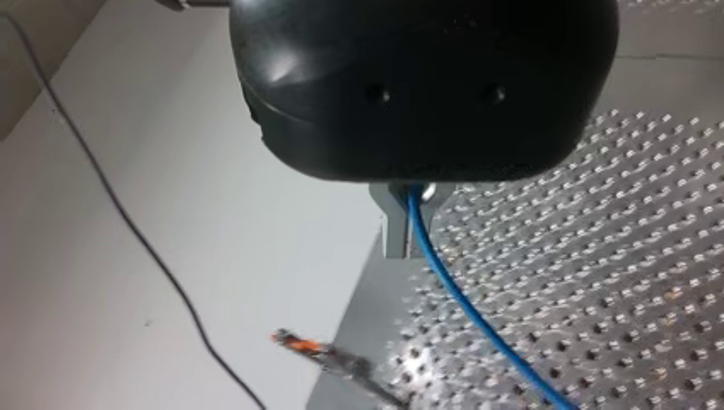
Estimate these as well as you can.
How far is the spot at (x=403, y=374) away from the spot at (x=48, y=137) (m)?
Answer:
~2.084 metres
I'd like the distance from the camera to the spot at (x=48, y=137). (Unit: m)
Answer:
About 2.004 metres.
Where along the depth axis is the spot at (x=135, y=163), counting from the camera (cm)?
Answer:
The spot at (x=135, y=163) sits about 174.3 centimetres away.
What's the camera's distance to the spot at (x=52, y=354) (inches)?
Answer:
57.6 inches, roughly.
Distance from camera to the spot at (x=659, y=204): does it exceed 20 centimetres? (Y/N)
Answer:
Y
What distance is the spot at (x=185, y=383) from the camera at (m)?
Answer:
The spot at (x=185, y=383) sits about 1.257 metres away.
